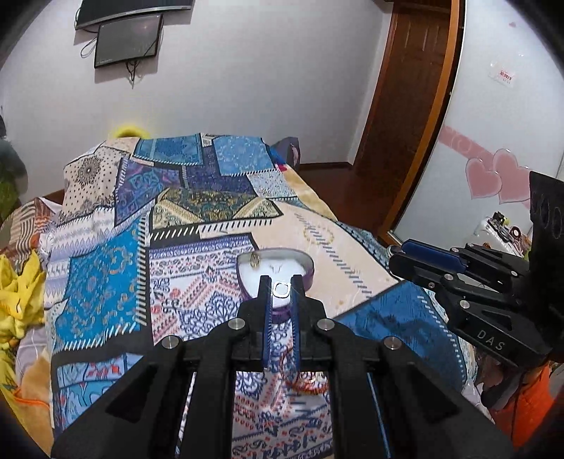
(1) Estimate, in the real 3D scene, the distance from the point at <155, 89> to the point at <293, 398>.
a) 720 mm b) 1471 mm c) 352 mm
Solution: b
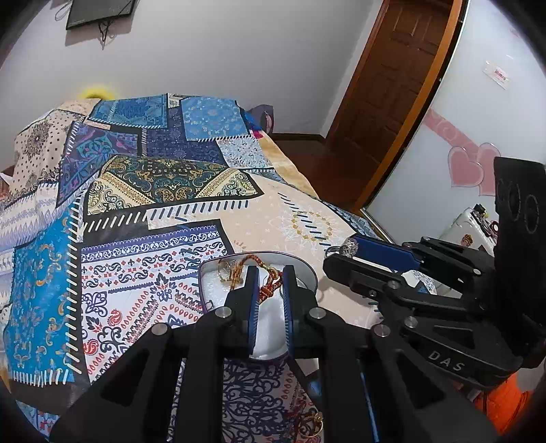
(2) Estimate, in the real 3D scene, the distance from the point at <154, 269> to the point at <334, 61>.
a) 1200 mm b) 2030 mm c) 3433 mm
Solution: b
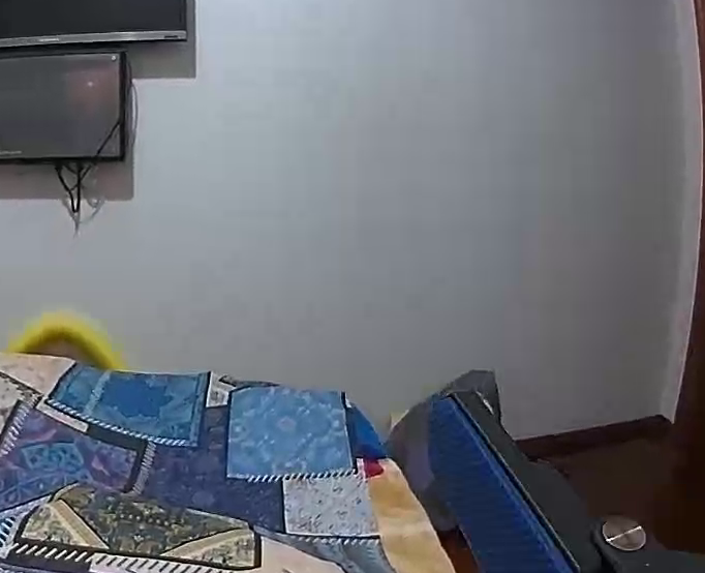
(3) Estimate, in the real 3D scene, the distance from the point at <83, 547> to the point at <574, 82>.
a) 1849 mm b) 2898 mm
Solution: a
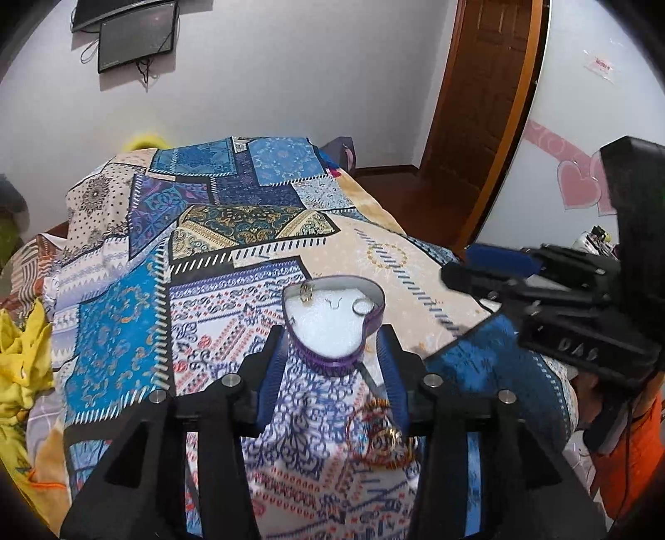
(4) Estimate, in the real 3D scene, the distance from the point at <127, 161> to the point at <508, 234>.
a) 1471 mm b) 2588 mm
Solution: a
